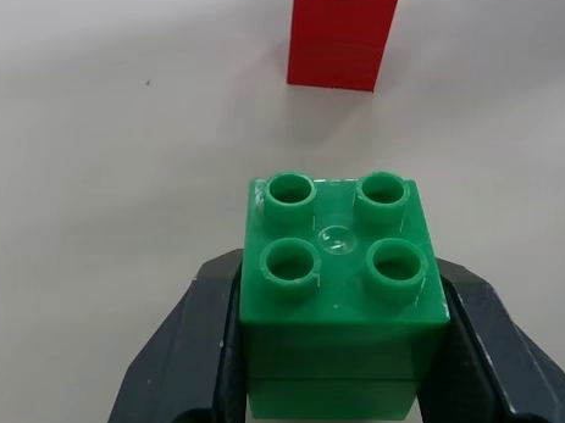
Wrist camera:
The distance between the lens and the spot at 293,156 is 17 cm.
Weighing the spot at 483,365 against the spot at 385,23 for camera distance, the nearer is the spot at 483,365.
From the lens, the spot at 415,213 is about 8 cm away.
